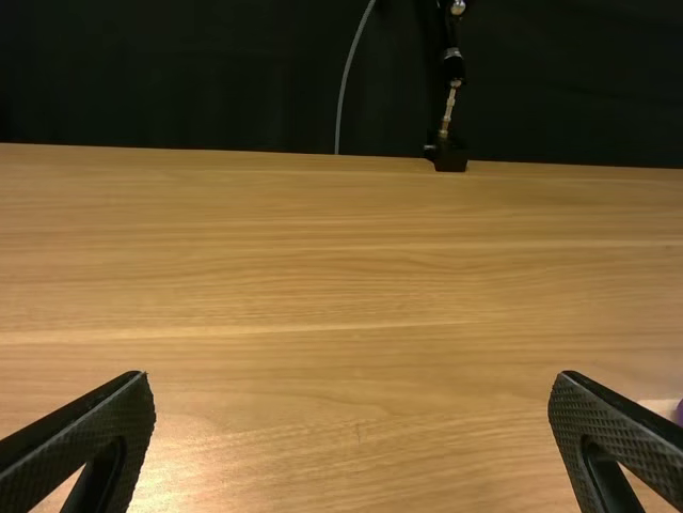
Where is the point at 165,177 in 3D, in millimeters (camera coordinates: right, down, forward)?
(-214, -91, 497)

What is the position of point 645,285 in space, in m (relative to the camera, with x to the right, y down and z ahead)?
(0.296, 0.031, 0.407)

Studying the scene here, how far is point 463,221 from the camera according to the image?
1.578 ft

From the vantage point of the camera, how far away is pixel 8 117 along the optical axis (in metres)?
0.59

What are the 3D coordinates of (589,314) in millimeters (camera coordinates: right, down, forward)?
(213, 53, 362)

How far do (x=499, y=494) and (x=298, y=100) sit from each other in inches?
22.34

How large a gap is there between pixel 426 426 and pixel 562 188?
0.47 meters

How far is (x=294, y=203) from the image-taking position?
18.72 inches

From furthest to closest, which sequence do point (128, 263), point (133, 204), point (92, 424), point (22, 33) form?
point (22, 33)
point (133, 204)
point (128, 263)
point (92, 424)

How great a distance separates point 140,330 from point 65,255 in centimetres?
12.5

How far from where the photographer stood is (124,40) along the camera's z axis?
560 mm

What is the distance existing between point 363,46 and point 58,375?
554 mm

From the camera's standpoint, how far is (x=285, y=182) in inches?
20.42

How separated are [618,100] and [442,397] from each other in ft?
2.35

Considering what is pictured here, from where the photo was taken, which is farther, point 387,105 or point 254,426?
point 387,105

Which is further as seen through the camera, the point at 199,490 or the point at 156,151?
the point at 156,151

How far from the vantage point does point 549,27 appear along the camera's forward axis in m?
0.65

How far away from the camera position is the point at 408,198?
20.40 inches

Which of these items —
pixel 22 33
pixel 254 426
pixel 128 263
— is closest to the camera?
pixel 254 426

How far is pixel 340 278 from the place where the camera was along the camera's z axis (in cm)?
36.9

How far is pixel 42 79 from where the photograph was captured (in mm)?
574

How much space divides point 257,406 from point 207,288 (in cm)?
12.4

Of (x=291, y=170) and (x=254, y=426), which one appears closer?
(x=254, y=426)
